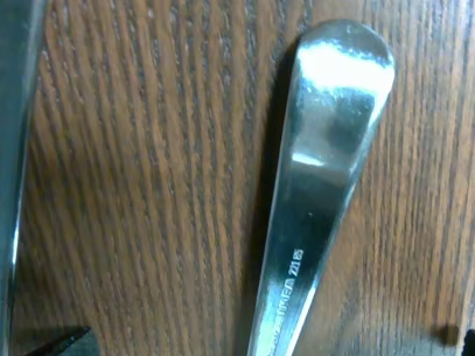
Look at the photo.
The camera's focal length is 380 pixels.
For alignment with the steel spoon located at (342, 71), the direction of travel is right.
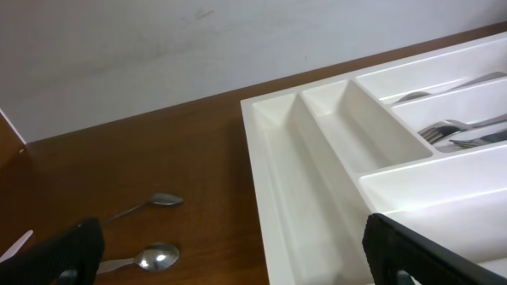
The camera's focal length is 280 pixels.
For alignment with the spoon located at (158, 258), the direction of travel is left.
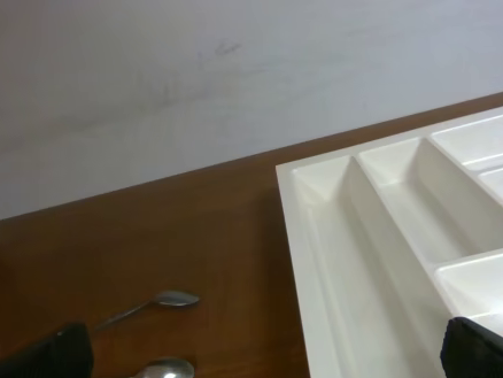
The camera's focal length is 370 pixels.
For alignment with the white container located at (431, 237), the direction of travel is right.
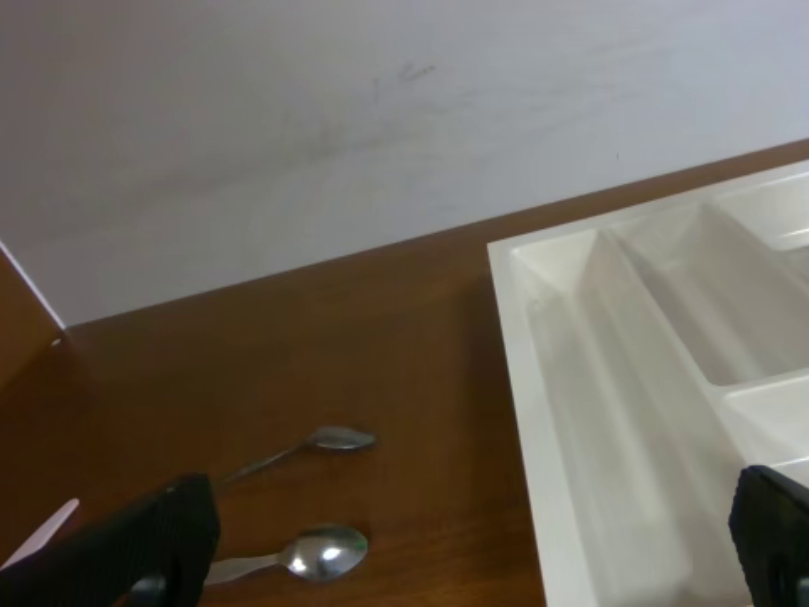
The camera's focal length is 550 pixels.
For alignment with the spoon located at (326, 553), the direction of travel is left.
